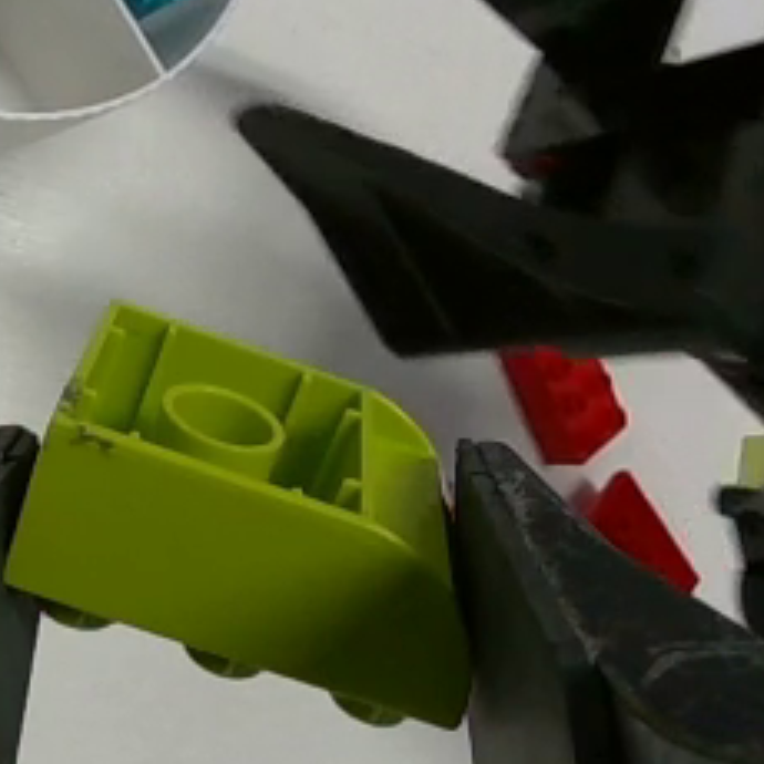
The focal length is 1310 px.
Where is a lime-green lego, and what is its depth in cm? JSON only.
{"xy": [230, 503], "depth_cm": 11.7}
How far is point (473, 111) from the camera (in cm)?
52.0
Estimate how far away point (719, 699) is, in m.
0.074
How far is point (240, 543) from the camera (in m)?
0.119
